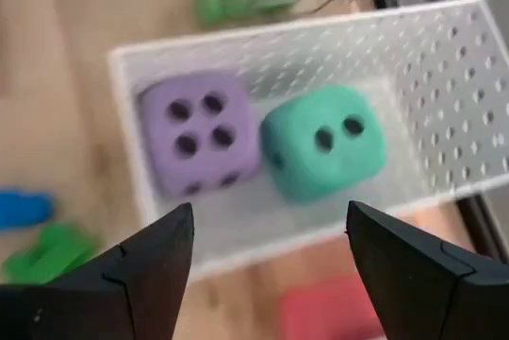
Distance from the fingertips to the white perforated plastic basket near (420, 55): 28.2 cm.
The approach-axis offset between the TCP and the soft teal foam die is 13.3 cm.
The arm's lateral step to align the jaws with the soft teal foam die is 4.5 cm to the right.
